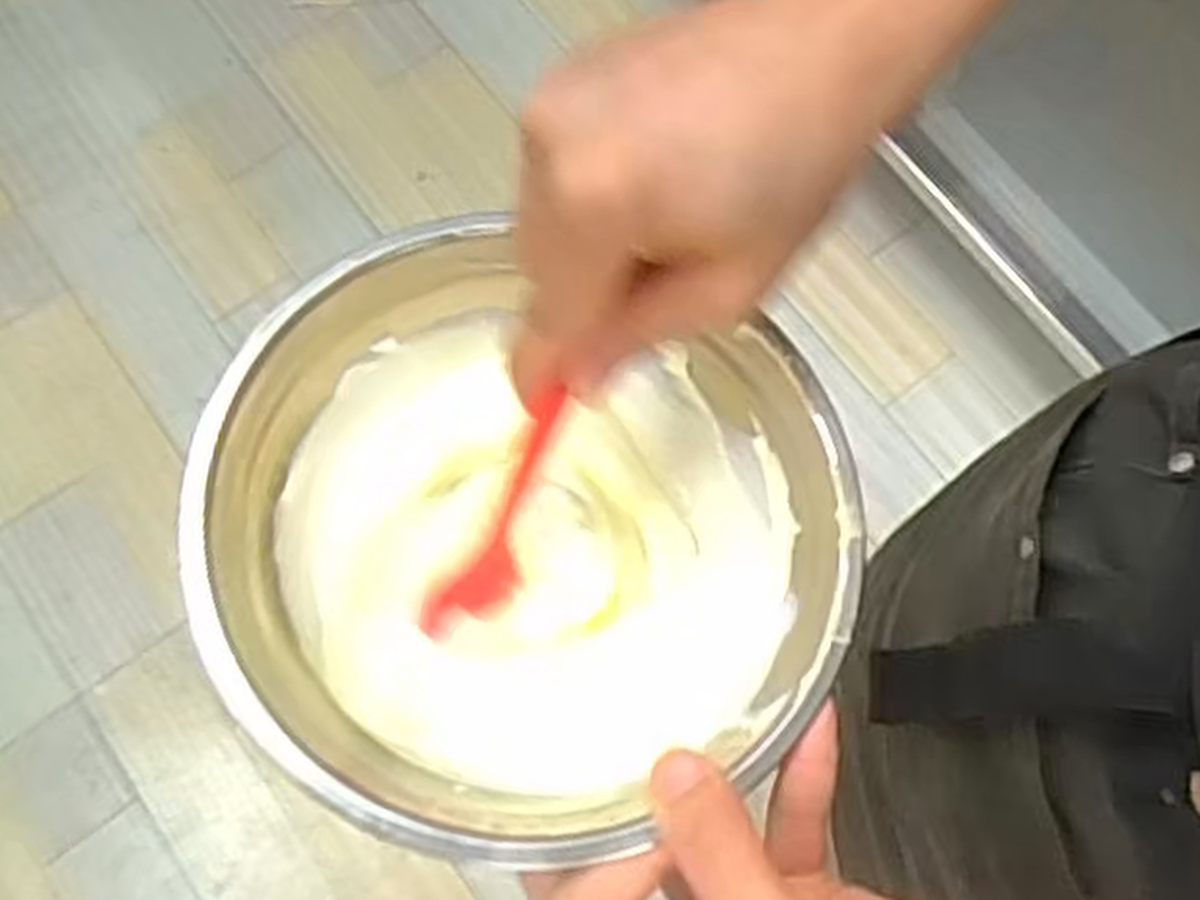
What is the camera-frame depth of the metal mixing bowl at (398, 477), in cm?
38.4
